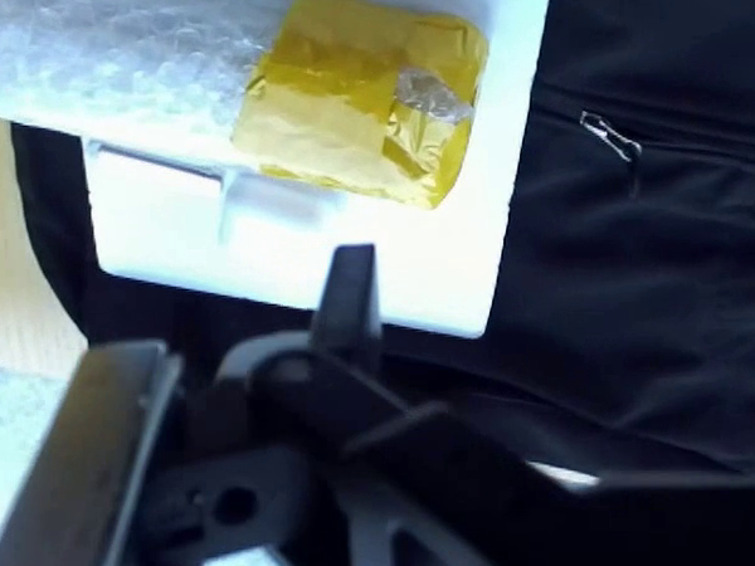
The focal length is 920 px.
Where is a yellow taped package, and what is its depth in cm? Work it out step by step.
Pixel: (352, 123)
Edges: (255, 72), (471, 119)
Size in pixels = √((471 - 255)² + (119 - 72)²) = 221 px
Real size ≈ 7.7 cm
Distance from the camera = focal length · real size / size in pixels = 920 · 7.7 / 221 = 32.1 cm
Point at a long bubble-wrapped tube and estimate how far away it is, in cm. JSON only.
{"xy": [34, 23], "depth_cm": 31.4}
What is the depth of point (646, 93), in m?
0.38
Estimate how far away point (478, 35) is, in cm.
36.6
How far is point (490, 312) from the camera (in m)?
0.45
